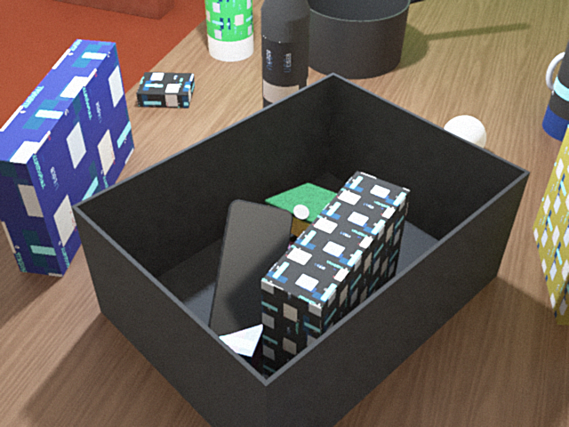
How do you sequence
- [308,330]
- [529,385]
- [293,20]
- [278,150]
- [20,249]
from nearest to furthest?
[308,330] → [529,385] → [20,249] → [278,150] → [293,20]

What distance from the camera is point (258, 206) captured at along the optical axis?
75.6cm

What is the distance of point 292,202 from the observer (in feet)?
2.731

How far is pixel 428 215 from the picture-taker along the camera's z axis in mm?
880

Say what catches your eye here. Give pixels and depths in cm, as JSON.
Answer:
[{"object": "box", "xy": [332, 267], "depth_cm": 62.5}]

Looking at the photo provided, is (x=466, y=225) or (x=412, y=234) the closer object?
(x=466, y=225)

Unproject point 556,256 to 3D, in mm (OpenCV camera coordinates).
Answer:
(333, 53, 803)

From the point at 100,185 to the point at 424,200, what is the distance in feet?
1.474

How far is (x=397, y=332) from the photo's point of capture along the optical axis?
68.2 centimetres

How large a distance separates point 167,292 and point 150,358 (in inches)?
6.66

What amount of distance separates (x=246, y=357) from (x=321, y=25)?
67.5 centimetres

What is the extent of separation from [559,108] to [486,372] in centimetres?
50.5

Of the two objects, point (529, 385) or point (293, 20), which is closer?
point (529, 385)

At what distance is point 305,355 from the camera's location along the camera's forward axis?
1.798 ft

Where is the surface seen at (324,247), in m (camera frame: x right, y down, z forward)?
(0.039, 0.034, 0.645)

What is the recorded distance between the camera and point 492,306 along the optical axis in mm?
807

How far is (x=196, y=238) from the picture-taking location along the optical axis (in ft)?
2.801

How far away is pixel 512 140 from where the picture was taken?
1.066 metres
